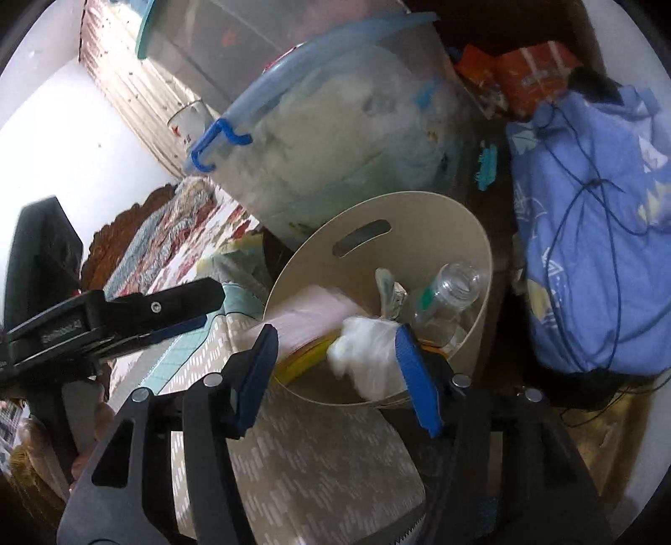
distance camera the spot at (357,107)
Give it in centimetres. Roughly 23.2 cm from the viewpoint.
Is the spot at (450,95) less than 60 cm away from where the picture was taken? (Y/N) Y
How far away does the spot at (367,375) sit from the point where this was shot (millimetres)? Roughly 174 mm from the viewpoint.
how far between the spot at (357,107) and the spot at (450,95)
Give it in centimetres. That's roughly 31.4 cm.
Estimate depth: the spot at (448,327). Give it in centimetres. Estimated at 20.9 cm.
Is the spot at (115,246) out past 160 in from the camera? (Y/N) N
